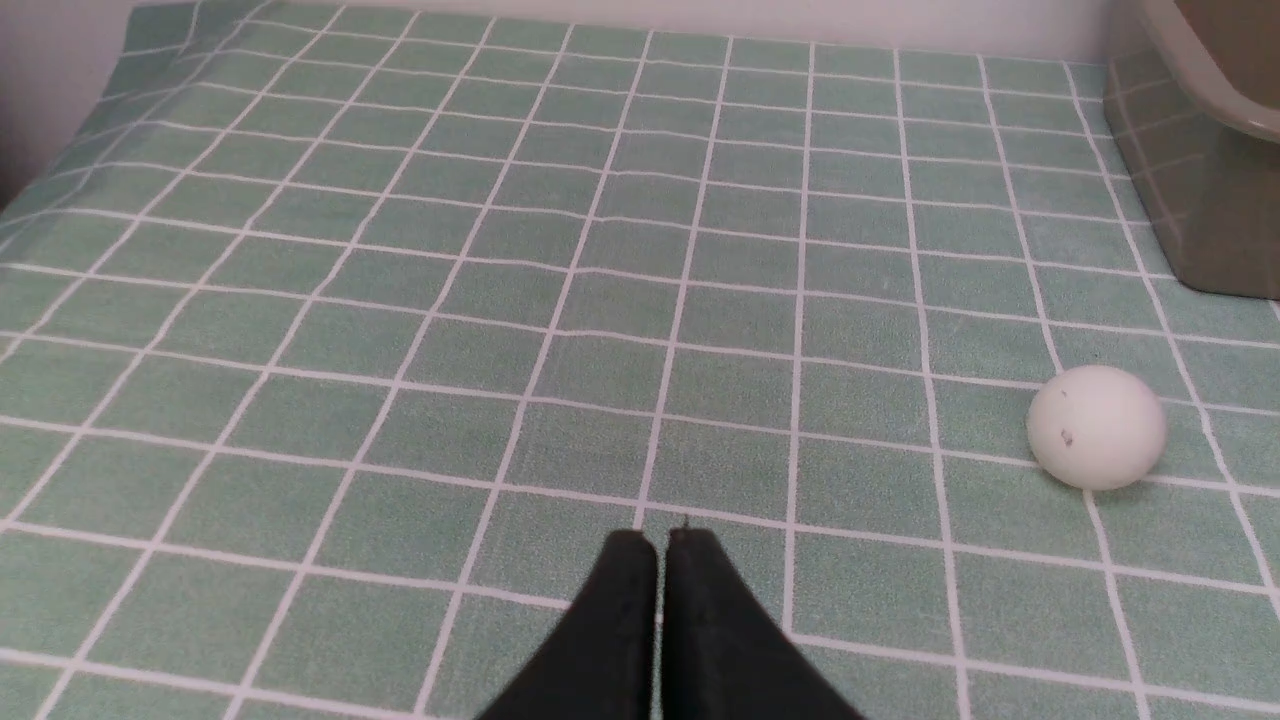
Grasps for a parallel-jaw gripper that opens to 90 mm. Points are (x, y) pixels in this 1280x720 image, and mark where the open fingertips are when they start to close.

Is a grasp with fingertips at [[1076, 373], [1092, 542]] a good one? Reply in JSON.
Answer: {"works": true}

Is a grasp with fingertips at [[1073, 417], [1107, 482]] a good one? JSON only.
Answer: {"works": false, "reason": "too_narrow"}

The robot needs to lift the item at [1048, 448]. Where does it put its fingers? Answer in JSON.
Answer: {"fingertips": [[992, 403], [1179, 496]]}

